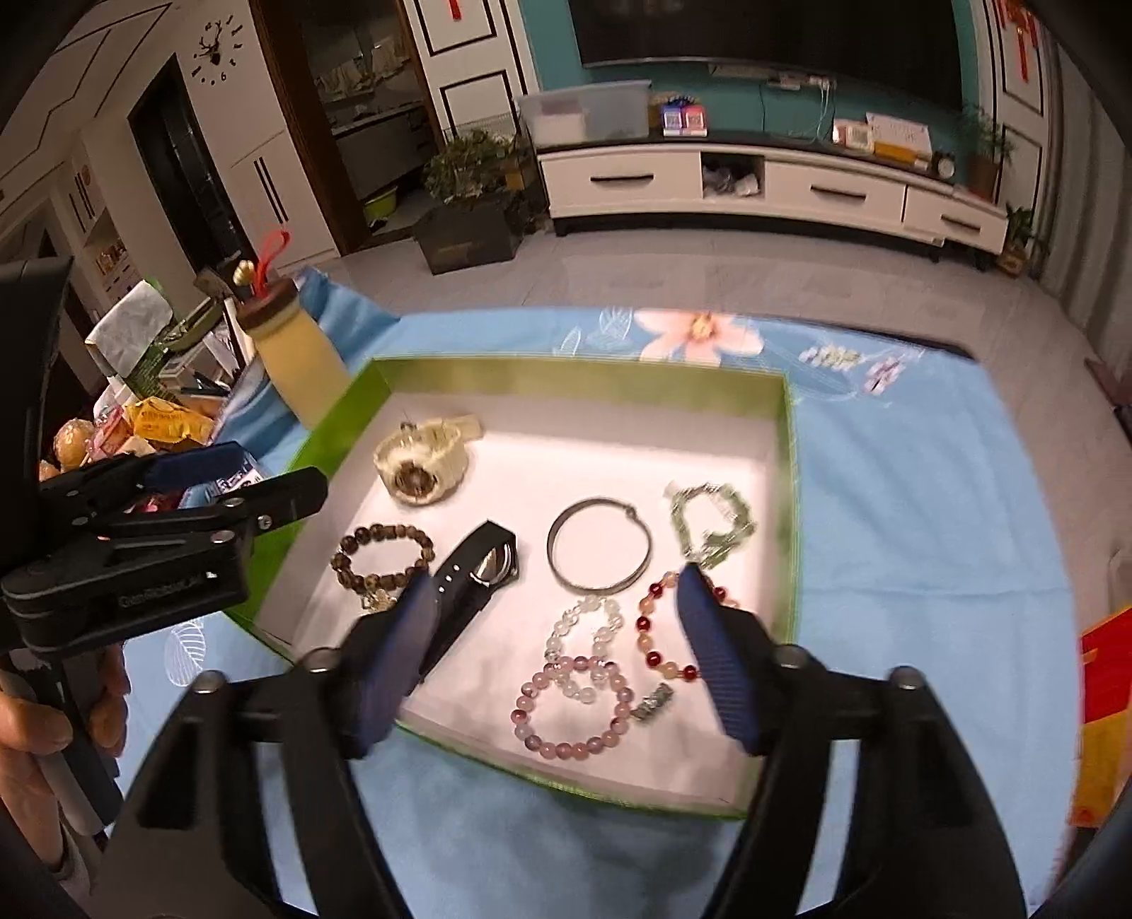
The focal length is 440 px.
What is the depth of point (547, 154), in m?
1.325
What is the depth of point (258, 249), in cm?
223.7
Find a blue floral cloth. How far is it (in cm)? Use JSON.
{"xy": [910, 416], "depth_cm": 25.3}
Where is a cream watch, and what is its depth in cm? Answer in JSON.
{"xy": [422, 461], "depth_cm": 26.2}
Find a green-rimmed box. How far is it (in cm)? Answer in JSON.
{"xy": [567, 429], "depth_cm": 28.8}
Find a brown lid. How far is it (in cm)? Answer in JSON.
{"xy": [281, 295], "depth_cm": 28.9}
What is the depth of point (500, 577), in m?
0.232
